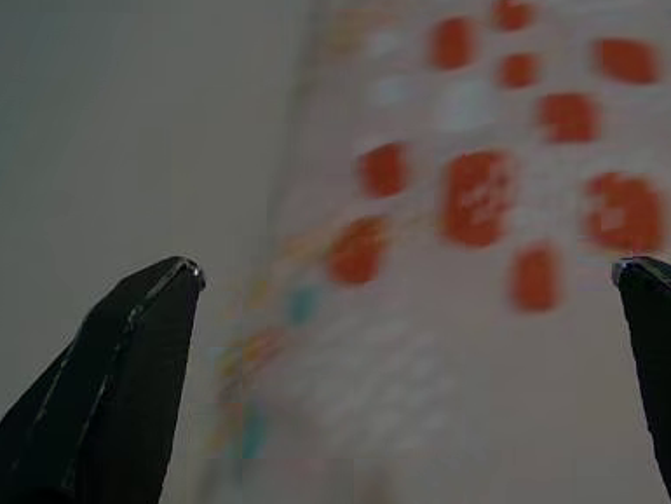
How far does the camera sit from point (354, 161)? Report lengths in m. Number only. 0.341
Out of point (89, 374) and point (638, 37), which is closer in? point (89, 374)
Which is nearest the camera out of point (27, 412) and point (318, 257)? point (27, 412)
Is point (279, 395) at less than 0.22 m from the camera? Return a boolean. False
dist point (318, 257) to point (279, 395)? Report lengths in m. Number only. 0.065
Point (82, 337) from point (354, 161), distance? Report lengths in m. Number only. 0.266
